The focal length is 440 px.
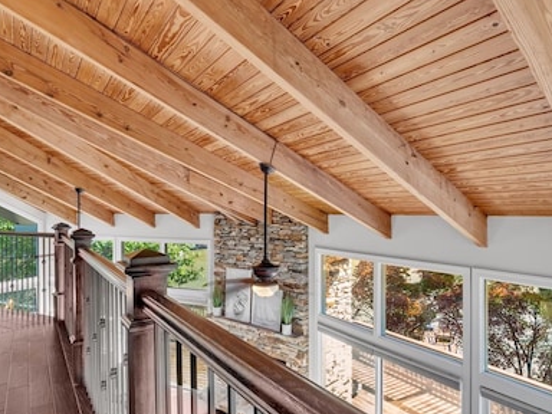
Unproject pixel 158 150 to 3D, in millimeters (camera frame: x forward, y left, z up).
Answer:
(4947, 1273, 621)

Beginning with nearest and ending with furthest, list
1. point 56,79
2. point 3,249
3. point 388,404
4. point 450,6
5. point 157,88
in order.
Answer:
1. point 450,6
2. point 157,88
3. point 56,79
4. point 388,404
5. point 3,249

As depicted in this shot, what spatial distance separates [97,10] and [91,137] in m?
2.42

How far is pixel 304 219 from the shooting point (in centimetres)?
637

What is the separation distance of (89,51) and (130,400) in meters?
2.56

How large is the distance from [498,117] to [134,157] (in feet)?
13.8

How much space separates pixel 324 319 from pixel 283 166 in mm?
3041

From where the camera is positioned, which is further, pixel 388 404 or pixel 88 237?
pixel 388 404

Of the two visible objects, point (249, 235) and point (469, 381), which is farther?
point (249, 235)

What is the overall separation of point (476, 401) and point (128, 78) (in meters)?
4.66

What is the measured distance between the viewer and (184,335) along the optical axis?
3.78 feet

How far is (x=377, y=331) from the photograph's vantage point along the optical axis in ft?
19.1

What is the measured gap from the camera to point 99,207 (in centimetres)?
953

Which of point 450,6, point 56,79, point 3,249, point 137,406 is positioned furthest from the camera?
point 3,249

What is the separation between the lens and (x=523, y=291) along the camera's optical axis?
4320 millimetres

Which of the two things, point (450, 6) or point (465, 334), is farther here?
point (465, 334)

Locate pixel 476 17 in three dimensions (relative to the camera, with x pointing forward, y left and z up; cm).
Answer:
(228, -107, 100)

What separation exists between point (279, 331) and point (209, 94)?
4.40 metres

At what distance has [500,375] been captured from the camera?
176 inches

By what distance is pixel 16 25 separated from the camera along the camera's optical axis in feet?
12.7

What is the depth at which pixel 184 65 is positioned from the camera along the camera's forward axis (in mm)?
3673

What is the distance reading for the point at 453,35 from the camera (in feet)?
8.05

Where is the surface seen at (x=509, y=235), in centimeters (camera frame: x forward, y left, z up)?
(432, -238, -29)
